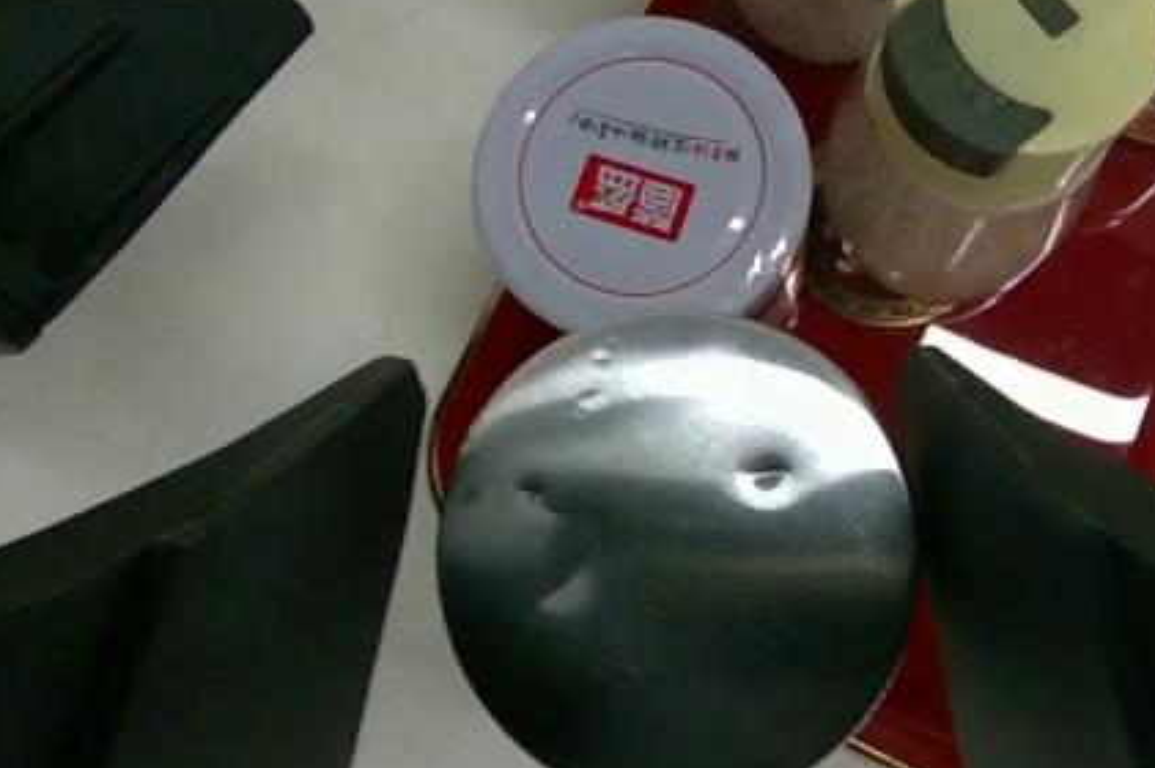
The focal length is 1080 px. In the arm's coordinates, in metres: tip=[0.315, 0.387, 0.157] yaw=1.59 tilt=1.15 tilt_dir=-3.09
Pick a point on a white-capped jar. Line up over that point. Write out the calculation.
White-capped jar: at (643, 157)
Spot straight below the gripper: (657, 376)
Offset right in the picture ≈ -0.006 m
Offset up in the picture ≈ 0.043 m
Picture right, in the arm's axes = (cos(yaw), sin(yaw)) = (cos(1.59), sin(1.59)) = (-0.019, 1.000)
Picture up, in the arm's axes = (-sin(yaw), cos(yaw)) = (-1.000, -0.019)
Move = offset right · picture right + offset up · picture up = -0.006 · (-0.019, 1.000) + 0.043 · (-1.000, -0.019) = (-0.043, -0.007) m
Goal = tip + move = (0.315, 0.387) + (-0.043, -0.007) = (0.272, 0.380) m
Length of the move = √((-0.043)² + (-0.007)²) = 0.044 m
Lined up to begin with (within 0.02 m)? 0.044 ≥ 0.02, so no
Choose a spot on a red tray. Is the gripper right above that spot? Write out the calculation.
Red tray: at (1112, 338)
Spot straight below the gripper: (657, 376)
Offset right in the picture ≈ 0.101 m
Offset up in the picture ≈ 0.025 m
Picture right, in the arm's axes = (cos(yaw), sin(yaw)) = (cos(1.59), sin(1.59)) = (-0.019, 1.000)
Picture up, in the arm's axes = (-sin(yaw), cos(yaw)) = (-1.000, -0.019)
Move = offset right · picture right + offset up · picture up = 0.101 · (-0.019, 1.000) + 0.025 · (-1.000, -0.019) = (-0.027, 0.101) m
Goal = tip + move = (0.315, 0.387) + (-0.027, 0.101) = (0.288, 0.488) m
Length of the move = √((-0.027)² + 0.101²) = 0.105 m
Lined up (within 0.02 m)? 0.105 ≥ 0.02, so no
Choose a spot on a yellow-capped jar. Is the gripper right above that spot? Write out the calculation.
Yellow-capped jar: at (1021, 56)
Spot straight below the gripper: (657, 376)
Offset right in the picture ≈ 0.058 m
Offset up in the picture ≈ 0.055 m
Picture right, in the arm's axes = (cos(yaw), sin(yaw)) = (cos(1.59), sin(1.59)) = (-0.019, 1.000)
Picture up, in the arm's axes = (-sin(yaw), cos(yaw)) = (-1.000, -0.019)
Move = offset right · picture right + offset up · picture up = 0.058 · (-0.019, 1.000) + 0.055 · (-1.000, -0.019) = (-0.056, 0.057) m
Goal = tip + move = (0.315, 0.387) + (-0.056, 0.057) = (0.259, 0.444) m
Length of the move = √((-0.056)² + 0.057²) = 0.080 m
Lined up (within 0.02 m)? 0.080 ≥ 0.02, so no
